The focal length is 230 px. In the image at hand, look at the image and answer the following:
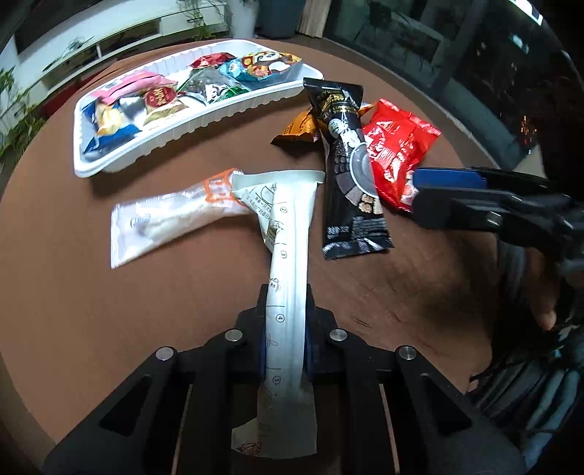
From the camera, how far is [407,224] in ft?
0.60

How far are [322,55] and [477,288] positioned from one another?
50.0 cm

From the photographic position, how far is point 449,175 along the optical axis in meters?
0.12

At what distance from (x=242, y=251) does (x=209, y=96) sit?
19.3cm

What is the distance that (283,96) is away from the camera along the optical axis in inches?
8.96

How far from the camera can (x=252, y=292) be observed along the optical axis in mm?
137

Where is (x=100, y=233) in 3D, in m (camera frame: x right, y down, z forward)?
(-0.153, 0.000, 0.134)

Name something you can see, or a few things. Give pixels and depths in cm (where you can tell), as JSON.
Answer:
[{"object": "clear white wrapper", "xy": [171, 223]}, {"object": "long silver packet", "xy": [288, 255], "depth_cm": 9.7}, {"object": "brown desk", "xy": [164, 311], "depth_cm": 12.1}]

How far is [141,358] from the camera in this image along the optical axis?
103 mm

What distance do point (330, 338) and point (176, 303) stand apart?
10.1 cm

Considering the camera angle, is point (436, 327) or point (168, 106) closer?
point (436, 327)

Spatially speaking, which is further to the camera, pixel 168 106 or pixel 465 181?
pixel 168 106

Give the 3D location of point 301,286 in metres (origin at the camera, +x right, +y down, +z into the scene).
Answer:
(0.005, 0.021, 0.089)

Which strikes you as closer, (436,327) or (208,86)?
(436,327)

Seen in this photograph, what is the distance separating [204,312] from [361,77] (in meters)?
0.45

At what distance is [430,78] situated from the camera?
4.914 ft

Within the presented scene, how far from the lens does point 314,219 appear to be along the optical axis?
0.17 m

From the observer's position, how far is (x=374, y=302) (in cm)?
14.5
